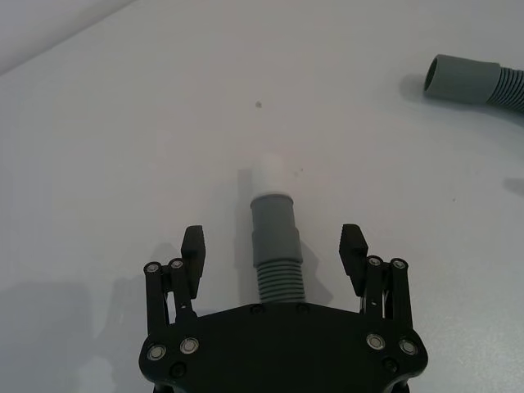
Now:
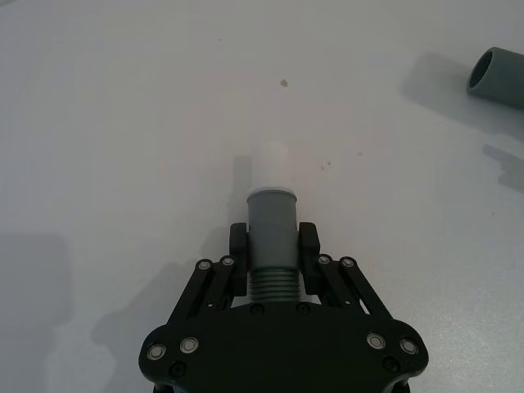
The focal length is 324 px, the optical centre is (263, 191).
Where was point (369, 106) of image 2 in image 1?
[335, 117]
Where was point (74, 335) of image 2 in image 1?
[87, 331]
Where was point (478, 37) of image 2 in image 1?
[433, 46]
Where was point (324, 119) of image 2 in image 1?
[295, 132]
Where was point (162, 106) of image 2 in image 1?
[153, 135]
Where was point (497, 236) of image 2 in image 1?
[460, 220]
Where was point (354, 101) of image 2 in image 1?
[322, 114]
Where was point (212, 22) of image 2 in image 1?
[193, 60]
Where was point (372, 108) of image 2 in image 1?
[338, 118]
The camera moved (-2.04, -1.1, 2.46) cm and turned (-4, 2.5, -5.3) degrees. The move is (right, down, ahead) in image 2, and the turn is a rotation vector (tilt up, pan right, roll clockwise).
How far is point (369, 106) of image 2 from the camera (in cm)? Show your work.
Match in image 1: (335, 117)
Lens distortion: small
Corrected for the turn = (335, 117) rotated by (4, -2.5, 5.3) degrees = (329, 100)
Shift in x = 329 - 369 = -40 px
Pixels from centre = 329 - 263 = 66 px
Depth = (focal length * move right - pixels from centre * move ahead) / shift = (324 * (-2.04) - 66 * 2.46) / (-40) = (-660.96 - 162.36) / (-40) = -823.32 / (-40) = 20.6 cm
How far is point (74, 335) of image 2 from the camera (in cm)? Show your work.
Match in image 1: (87, 331)
Lens distortion: small
Corrected for the turn = (87, 331) rotated by (4, -2.5, 5.3) degrees = (62, 291)
Shift in y = 291 - 335 = -44 px
Pixels from centre = 291 - 191 = 100 px
Depth = (focal length * move down - pixels from centre * move ahead) / shift = (324 * (-1.1) - 100 * 2.46) / (-44) = (-356.4 - 246) / (-44) = -602.4 / (-44) = 13.7 cm
